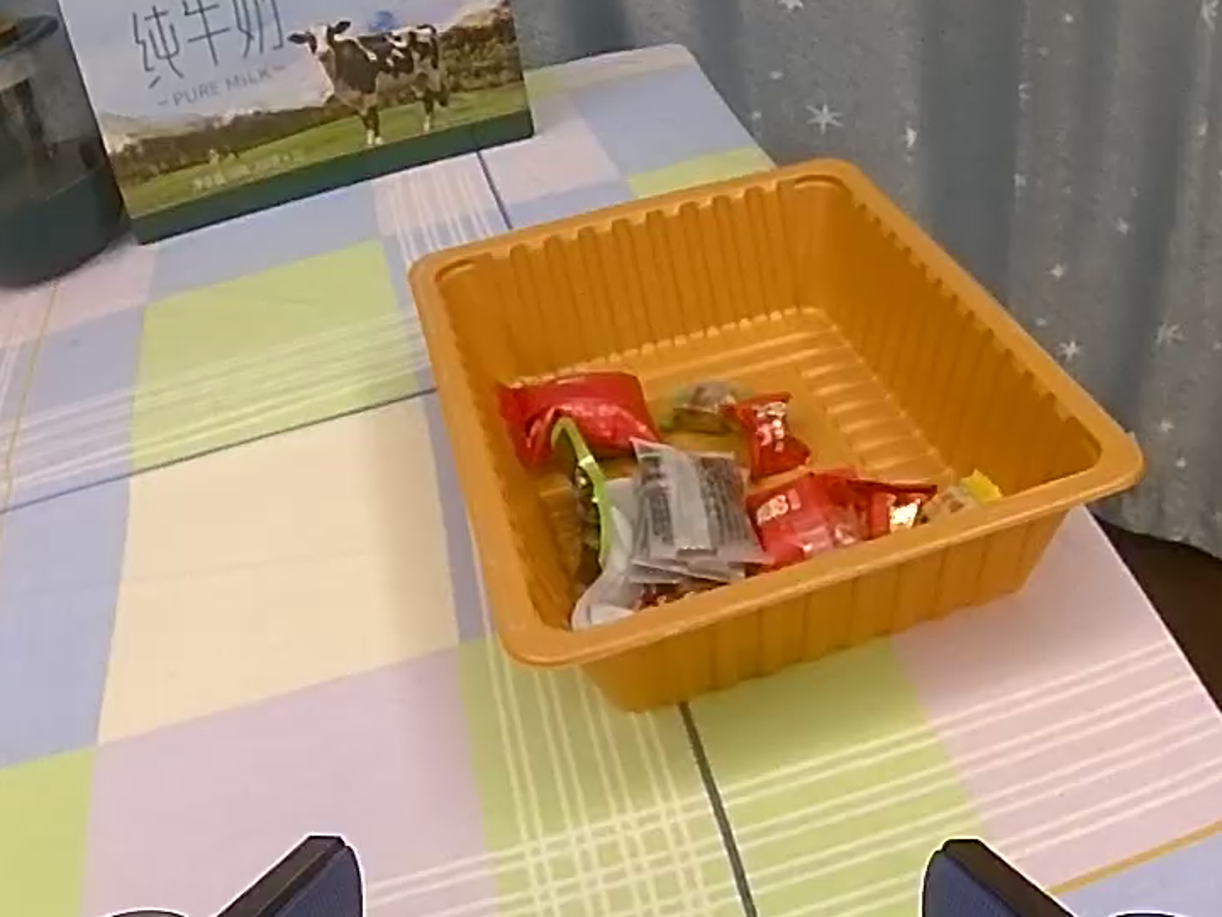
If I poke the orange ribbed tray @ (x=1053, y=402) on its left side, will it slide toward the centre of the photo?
no
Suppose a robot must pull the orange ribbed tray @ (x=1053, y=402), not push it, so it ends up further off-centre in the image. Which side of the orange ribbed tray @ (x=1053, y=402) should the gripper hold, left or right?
right
